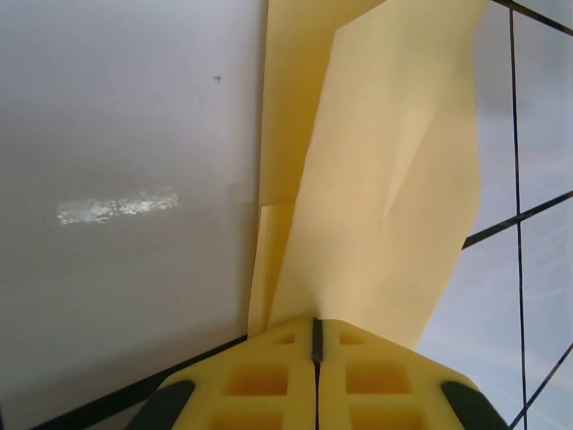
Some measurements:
Should the end effector go left or right so it's aligned with the thin pale-yellow paper sheet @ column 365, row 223?
Easy: right.
I need the approach-axis distance from the fingertips to the thin pale-yellow paper sheet. Use centimetres. No need to be exact.
Around 2 cm forward.
